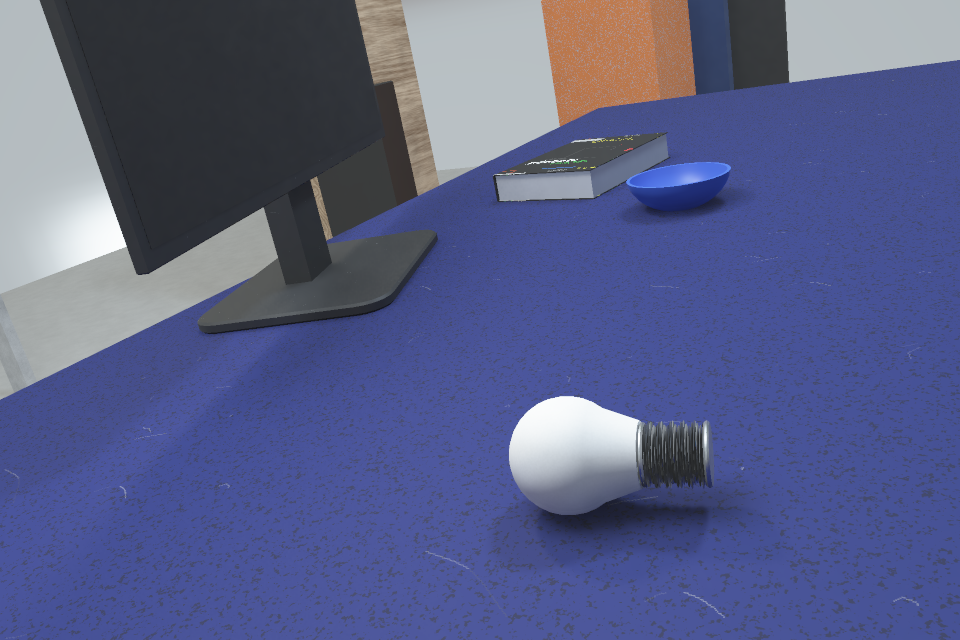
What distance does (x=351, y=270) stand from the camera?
70.0 centimetres

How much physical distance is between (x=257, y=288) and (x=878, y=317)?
1.642 feet

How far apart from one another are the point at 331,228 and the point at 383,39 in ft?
2.523

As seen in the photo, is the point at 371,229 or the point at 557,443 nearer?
the point at 557,443

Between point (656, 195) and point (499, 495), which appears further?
point (656, 195)

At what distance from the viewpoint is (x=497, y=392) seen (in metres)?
0.432

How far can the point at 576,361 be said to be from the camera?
0.450 metres

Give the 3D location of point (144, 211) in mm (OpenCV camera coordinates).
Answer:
(-193, -62, 450)

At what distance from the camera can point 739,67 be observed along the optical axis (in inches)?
133.04

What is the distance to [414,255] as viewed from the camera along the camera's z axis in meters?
0.708

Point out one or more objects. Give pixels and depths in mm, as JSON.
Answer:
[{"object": "bowl", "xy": [679, 193], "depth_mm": 689}, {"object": "book", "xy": [581, 168], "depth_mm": 834}]

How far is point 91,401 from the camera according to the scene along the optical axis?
0.539 meters

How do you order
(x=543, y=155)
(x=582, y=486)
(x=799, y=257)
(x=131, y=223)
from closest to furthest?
1. (x=582, y=486)
2. (x=131, y=223)
3. (x=799, y=257)
4. (x=543, y=155)

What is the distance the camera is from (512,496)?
33.3 cm

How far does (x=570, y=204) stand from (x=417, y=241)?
177 mm

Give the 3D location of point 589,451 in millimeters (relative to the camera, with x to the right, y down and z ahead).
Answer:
(40, 49, 290)

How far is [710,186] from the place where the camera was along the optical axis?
0.690 meters

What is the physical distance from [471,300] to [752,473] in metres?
0.307
